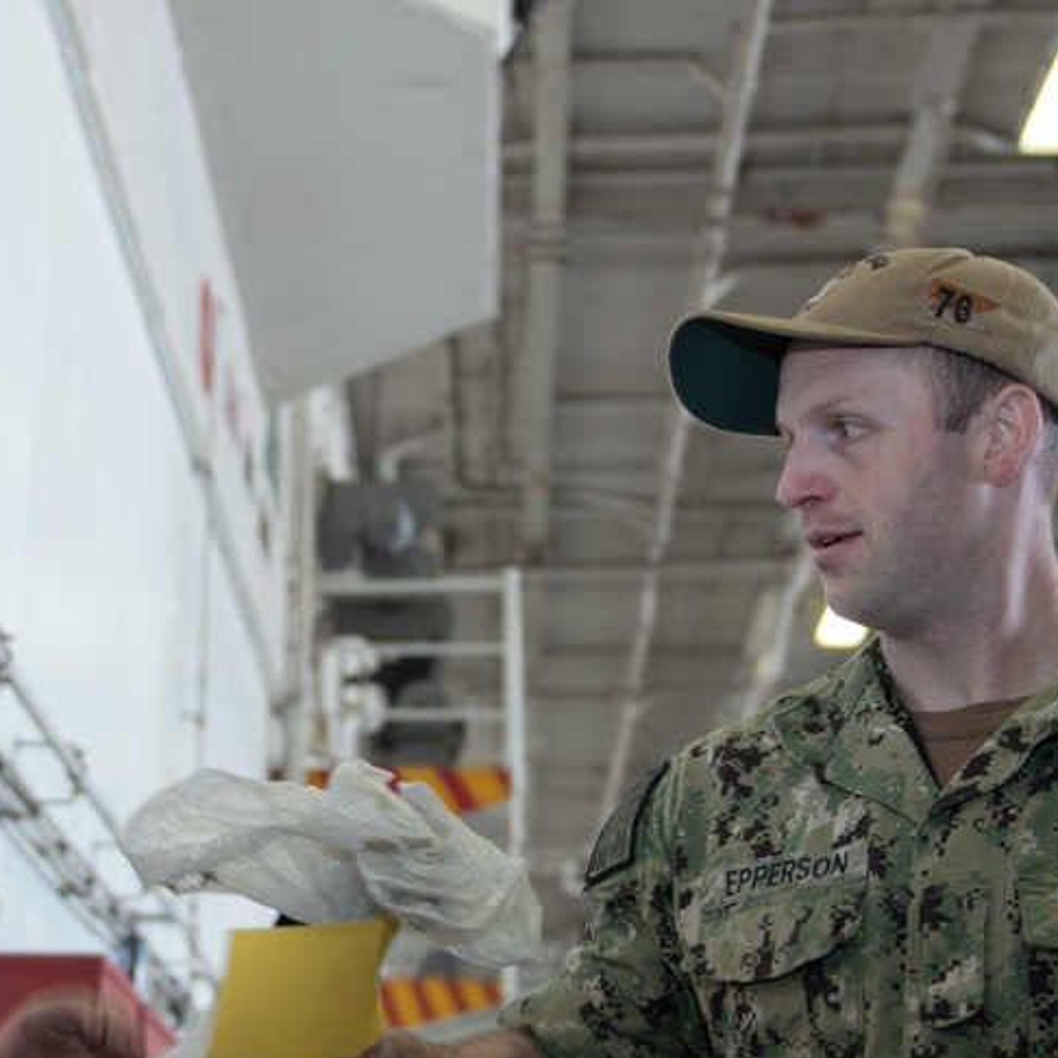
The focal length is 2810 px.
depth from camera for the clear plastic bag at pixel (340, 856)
About 1.69 meters
